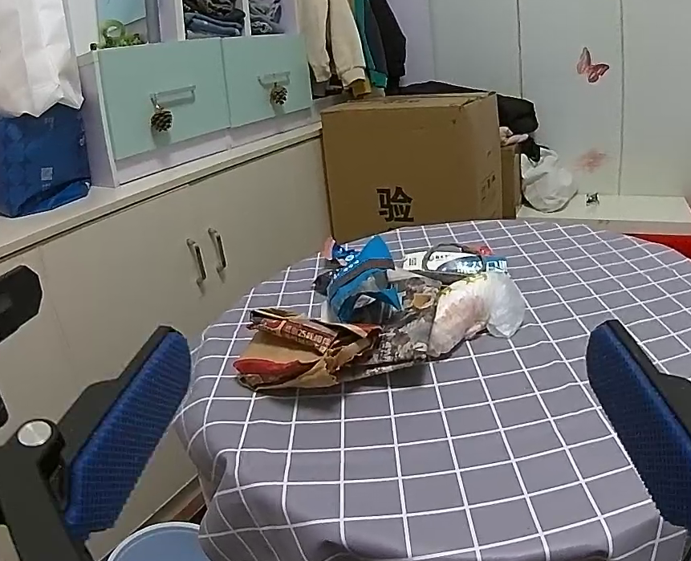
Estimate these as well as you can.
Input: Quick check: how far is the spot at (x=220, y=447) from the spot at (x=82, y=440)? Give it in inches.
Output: Just about 12.0 in.
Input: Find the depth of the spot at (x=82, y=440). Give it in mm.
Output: About 76 mm from the camera.
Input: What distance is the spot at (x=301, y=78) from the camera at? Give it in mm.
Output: It's about 1407 mm away.
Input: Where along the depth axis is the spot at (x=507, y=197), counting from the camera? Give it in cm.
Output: The spot at (x=507, y=197) sits about 155.7 cm away.
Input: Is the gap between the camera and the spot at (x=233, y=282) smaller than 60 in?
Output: yes
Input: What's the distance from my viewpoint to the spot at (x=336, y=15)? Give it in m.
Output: It's roughly 1.381 m from the lens.
